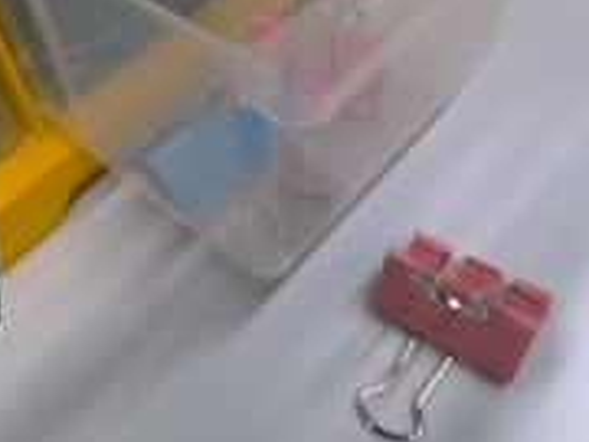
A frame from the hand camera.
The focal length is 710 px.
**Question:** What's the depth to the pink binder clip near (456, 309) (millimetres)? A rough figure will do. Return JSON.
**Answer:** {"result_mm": 181}

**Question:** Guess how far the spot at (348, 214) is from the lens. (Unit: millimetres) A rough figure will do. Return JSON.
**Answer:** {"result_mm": 218}

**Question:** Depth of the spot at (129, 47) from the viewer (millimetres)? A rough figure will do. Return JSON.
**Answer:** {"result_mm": 140}

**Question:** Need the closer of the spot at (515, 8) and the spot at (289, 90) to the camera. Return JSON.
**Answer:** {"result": "spot at (289, 90)"}

